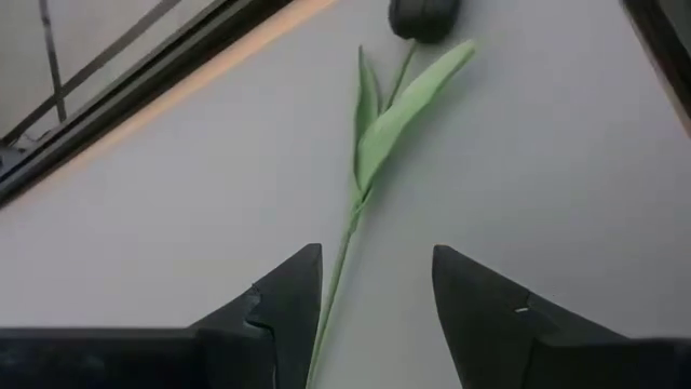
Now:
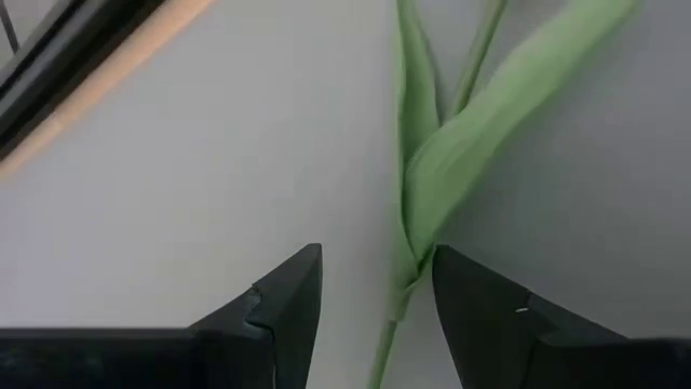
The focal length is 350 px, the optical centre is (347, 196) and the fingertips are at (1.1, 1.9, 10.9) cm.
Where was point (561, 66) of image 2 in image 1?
[433, 89]
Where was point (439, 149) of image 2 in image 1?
[375, 131]
